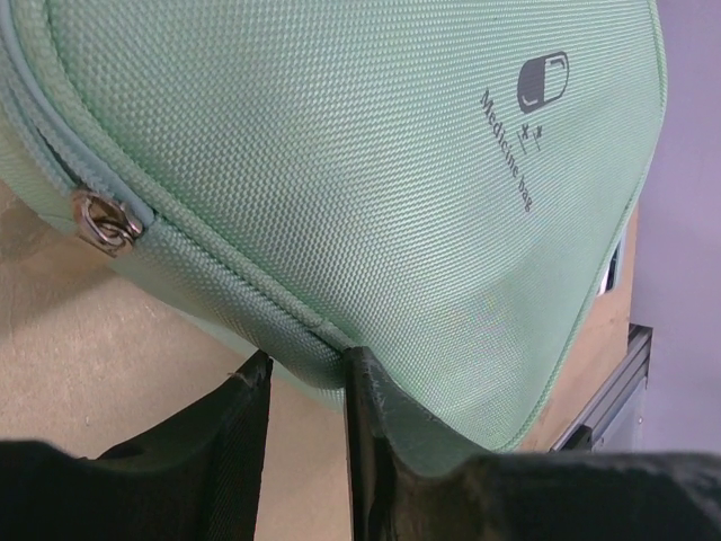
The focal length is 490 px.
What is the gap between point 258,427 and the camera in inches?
4.03

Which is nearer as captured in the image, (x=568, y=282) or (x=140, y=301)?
(x=140, y=301)

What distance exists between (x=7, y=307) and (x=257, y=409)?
0.107 meters

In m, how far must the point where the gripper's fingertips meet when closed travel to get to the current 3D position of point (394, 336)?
0.025

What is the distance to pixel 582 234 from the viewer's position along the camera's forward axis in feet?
0.739

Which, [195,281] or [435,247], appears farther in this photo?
[435,247]

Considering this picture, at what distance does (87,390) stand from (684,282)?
0.667 meters

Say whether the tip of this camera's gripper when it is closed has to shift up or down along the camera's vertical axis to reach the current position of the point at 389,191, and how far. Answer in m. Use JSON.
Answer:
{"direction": "up", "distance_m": 0.049}

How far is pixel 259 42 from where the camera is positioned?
0.110 metres

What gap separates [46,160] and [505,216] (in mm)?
141

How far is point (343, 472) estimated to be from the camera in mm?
286

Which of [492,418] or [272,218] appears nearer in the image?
[272,218]

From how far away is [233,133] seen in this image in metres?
0.110

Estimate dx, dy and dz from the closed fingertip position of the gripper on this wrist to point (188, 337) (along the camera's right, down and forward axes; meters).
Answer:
(-0.058, 0.002, 0.052)

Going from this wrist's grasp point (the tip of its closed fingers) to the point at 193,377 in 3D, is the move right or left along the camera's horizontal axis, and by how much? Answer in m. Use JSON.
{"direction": "left", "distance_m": 0.058}

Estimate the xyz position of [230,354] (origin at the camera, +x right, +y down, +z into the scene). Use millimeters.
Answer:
(-59, 38, 215)

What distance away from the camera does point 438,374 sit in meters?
0.171

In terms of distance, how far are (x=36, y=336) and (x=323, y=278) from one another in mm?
107

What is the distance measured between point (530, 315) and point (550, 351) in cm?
3.4

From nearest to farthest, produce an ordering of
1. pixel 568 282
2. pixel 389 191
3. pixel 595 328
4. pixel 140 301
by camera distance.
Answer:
pixel 389 191
pixel 140 301
pixel 568 282
pixel 595 328

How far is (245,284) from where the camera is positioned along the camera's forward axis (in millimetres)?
117

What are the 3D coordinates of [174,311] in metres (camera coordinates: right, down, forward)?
(-0.076, 0.017, 0.193)

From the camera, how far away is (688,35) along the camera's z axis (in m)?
0.509

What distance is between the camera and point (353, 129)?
0.126 meters

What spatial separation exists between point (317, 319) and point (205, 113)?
0.191 feet

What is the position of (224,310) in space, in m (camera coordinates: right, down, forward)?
(-0.033, 0.010, 0.117)

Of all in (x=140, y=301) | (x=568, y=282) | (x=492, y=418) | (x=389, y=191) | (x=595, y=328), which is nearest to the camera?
(x=389, y=191)
